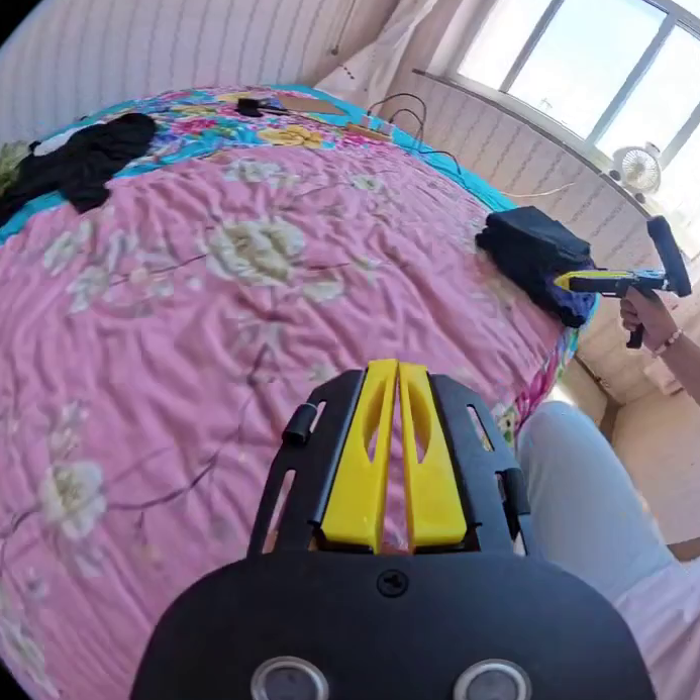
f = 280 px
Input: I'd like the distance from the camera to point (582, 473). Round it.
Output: 26 cm
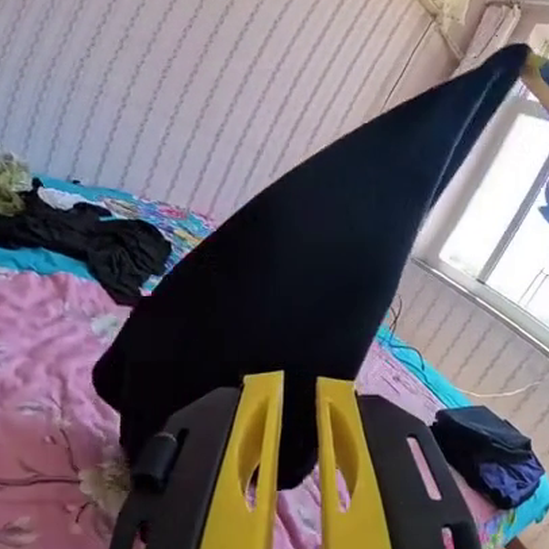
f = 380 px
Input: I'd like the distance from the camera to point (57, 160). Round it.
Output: 158 cm
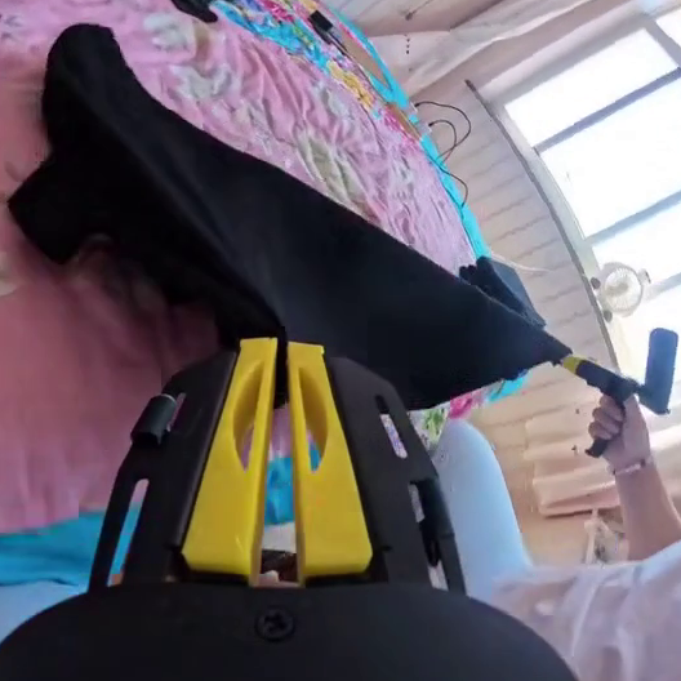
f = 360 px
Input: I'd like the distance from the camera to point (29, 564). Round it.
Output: 15 cm
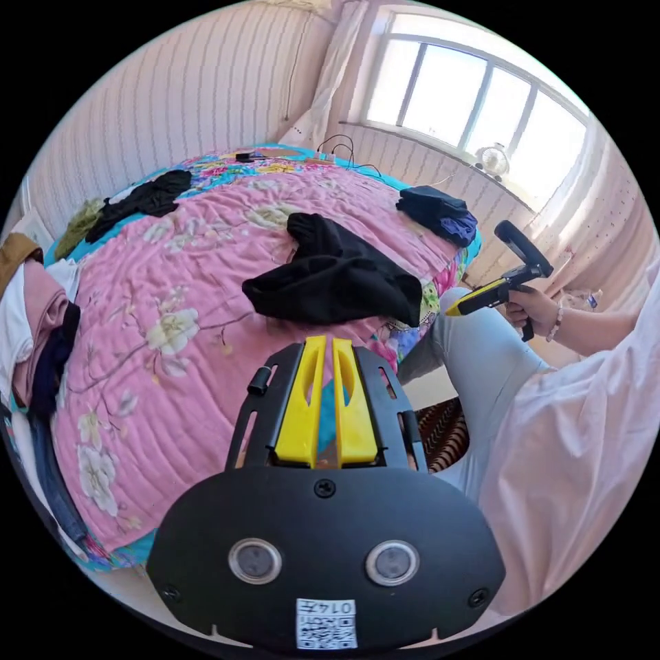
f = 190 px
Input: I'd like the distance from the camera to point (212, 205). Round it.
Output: 41 cm
